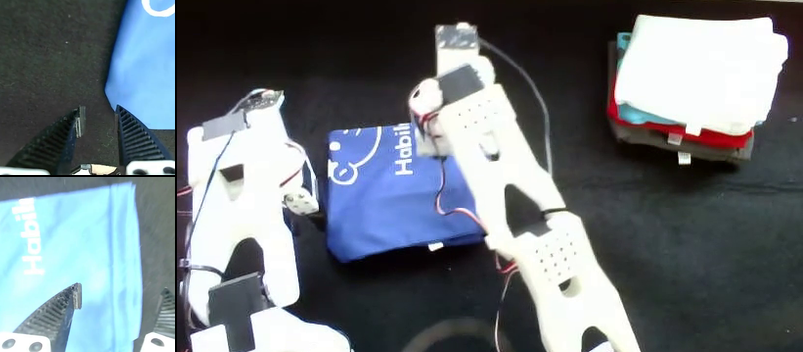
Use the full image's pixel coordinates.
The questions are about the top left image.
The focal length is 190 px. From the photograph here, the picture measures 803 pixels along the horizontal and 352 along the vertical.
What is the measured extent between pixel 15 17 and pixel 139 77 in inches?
4.14

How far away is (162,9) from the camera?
0.411 ft

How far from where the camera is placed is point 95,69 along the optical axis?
0.151 m

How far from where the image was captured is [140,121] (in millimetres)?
112

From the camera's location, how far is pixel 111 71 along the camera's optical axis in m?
0.152

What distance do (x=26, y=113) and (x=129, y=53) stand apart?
0.106m

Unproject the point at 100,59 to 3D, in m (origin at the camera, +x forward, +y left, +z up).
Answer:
(0.146, -0.010, 0.022)

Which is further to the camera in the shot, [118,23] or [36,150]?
[118,23]

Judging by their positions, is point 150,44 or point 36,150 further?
point 150,44

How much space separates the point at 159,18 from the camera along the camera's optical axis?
130mm

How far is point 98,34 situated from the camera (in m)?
0.136

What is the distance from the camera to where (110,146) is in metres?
0.198

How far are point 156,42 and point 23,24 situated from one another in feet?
0.324

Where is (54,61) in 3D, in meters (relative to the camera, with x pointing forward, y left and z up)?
(0.148, 0.025, 0.020)

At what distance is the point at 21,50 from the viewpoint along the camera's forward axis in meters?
0.145

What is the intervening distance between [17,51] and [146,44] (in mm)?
98
